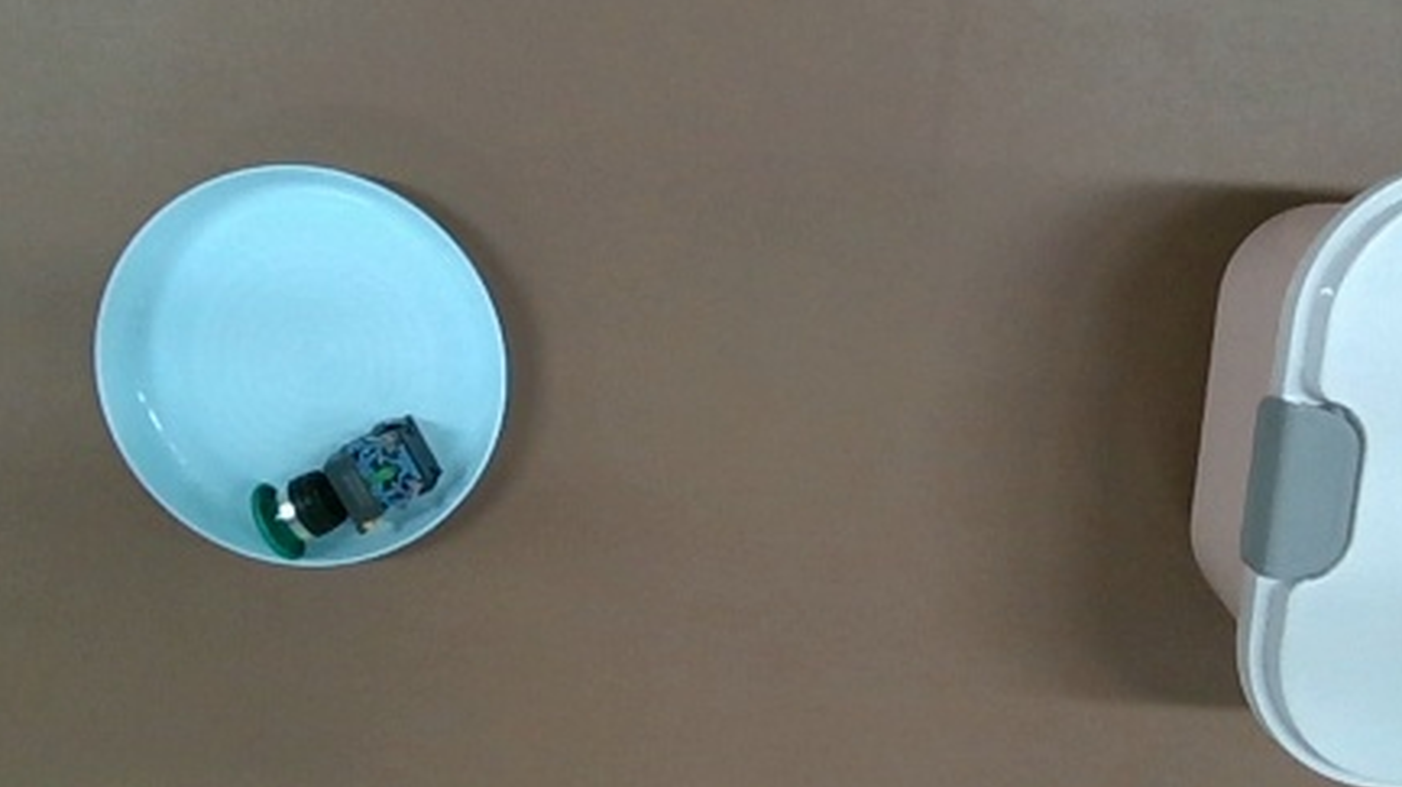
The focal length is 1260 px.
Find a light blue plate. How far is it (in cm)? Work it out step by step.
Location: (289, 309)
Endpoints: (98, 365), (506, 365)
Size in pixels = 506 - 98 = 408 px
Actual size: about 18.5 cm
Distance = focal length * actual size / size in pixels = 1260 * 18.5 / 408 = 57.1 cm
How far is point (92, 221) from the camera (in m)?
0.565
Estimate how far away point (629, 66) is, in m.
0.557
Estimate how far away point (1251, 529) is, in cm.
45.6
